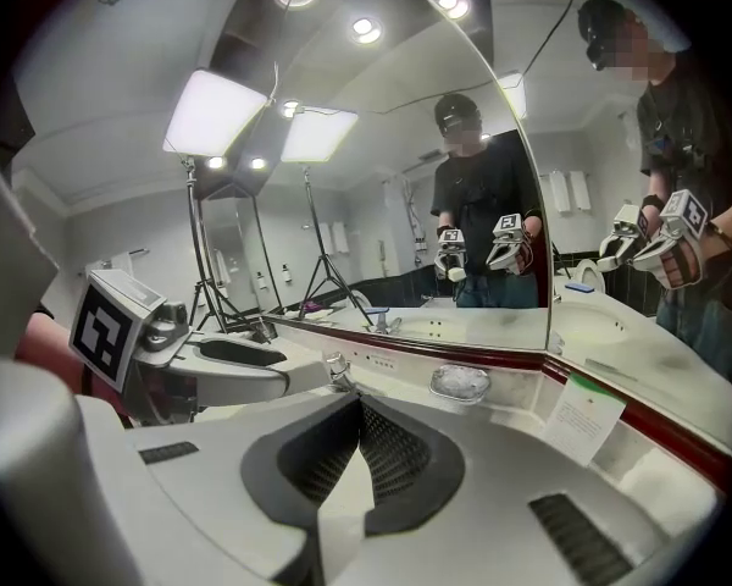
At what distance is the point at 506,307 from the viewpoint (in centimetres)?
74.5

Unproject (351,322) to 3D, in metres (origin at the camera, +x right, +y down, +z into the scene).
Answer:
(-0.083, 0.178, 1.079)

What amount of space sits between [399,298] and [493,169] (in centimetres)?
168.8

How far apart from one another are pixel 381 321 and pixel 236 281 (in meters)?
1.46

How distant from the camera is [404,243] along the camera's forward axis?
2.19 metres

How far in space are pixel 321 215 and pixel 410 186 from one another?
127.4cm

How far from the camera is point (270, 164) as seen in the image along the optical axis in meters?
1.05

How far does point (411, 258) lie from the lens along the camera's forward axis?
2.31 m

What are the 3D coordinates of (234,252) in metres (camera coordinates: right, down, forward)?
(-1.167, -0.373, 1.418)

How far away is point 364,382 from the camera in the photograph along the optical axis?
19.47 inches

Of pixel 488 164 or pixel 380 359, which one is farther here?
pixel 488 164

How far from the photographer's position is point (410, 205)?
230.2 cm

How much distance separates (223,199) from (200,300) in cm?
90.8

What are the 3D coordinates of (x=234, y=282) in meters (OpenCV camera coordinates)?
(-1.163, -0.099, 1.427)

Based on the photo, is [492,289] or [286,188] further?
[286,188]

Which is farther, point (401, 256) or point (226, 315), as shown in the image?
point (401, 256)

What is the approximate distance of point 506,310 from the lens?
0.73 m

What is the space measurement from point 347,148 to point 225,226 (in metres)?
1.38

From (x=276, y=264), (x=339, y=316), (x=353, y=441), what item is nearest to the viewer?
(x=353, y=441)

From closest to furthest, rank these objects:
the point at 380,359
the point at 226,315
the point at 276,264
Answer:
1. the point at 380,359
2. the point at 226,315
3. the point at 276,264

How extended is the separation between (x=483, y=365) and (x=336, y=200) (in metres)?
2.30

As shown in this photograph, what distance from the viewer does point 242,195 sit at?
1309 mm

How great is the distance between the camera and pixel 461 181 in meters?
0.71
